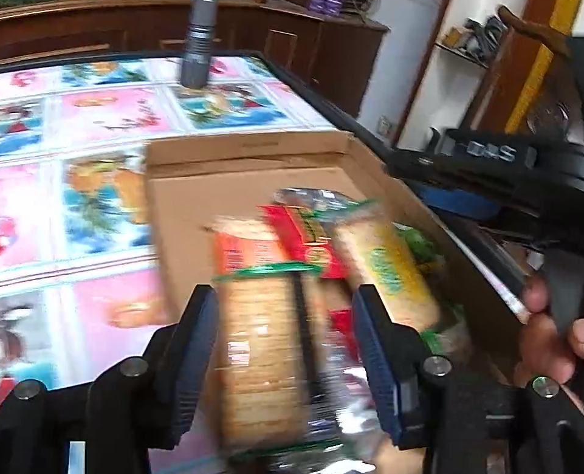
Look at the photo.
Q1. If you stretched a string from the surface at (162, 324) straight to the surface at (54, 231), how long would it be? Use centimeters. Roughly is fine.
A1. 11 cm

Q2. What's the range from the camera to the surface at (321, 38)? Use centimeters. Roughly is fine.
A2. Its depth is about 132 cm.

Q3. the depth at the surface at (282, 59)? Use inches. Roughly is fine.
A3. I'd estimate 54 in.

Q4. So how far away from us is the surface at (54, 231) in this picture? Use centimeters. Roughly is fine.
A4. It's roughly 23 cm from the lens.

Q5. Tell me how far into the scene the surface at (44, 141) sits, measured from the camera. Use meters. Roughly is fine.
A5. Approximately 0.31 m.

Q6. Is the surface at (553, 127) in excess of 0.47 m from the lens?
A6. yes

